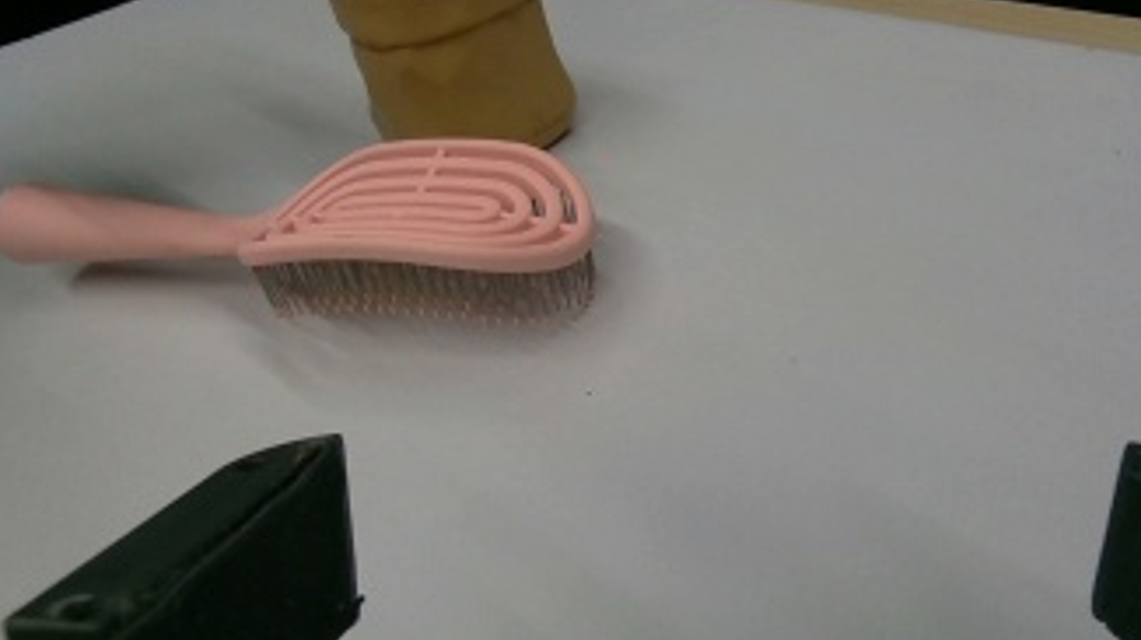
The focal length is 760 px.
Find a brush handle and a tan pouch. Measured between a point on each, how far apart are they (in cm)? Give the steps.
Brush handle: at (57, 225), depth ≈ 26.9 cm
Tan pouch: at (453, 43), depth ≈ 27.6 cm
Gap across the image ≈ 15.5 cm
Depth gap = 27.6 - 26.9 = 0.7 cm
Total distance = √(gap across the image² + depth gap²) = √(15.5² + 0.7²) = 15.5 cm
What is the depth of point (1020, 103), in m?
0.31
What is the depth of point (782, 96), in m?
0.34
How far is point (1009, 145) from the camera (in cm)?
28.8
